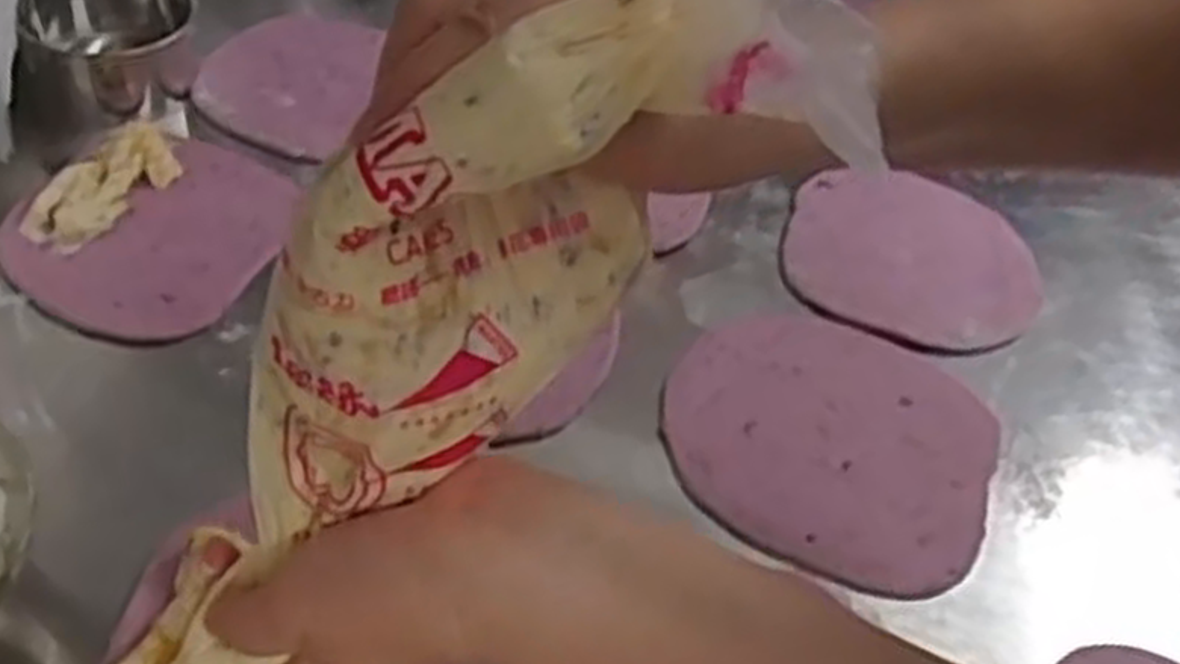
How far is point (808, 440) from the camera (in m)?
0.544
